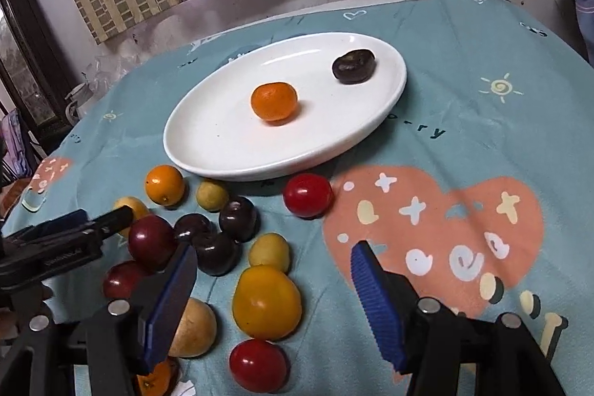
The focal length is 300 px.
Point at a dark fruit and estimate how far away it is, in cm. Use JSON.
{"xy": [237, 218], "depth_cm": 20.3}
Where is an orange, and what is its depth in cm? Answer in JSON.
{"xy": [273, 102], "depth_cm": 27.1}
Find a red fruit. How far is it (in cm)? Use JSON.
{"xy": [308, 194], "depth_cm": 19.7}
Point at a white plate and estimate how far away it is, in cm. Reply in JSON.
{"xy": [213, 135], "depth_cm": 32.0}
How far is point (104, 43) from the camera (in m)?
1.243
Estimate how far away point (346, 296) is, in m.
0.152
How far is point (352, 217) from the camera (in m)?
0.190
